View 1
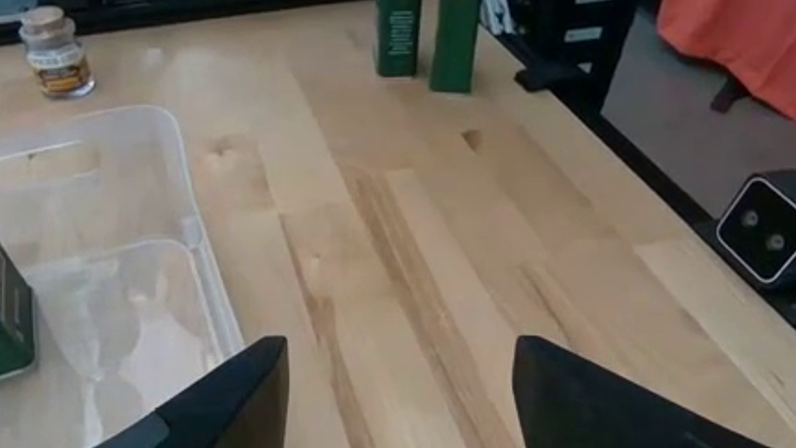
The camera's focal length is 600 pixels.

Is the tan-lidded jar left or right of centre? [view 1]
Left.

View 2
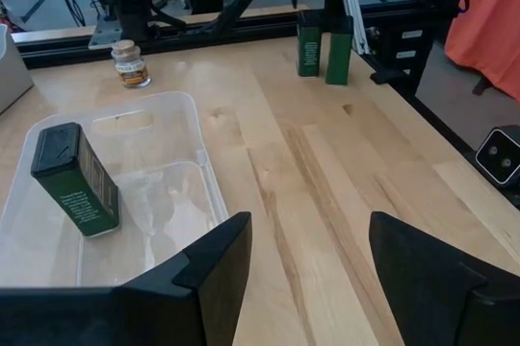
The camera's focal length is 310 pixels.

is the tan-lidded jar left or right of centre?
Left.

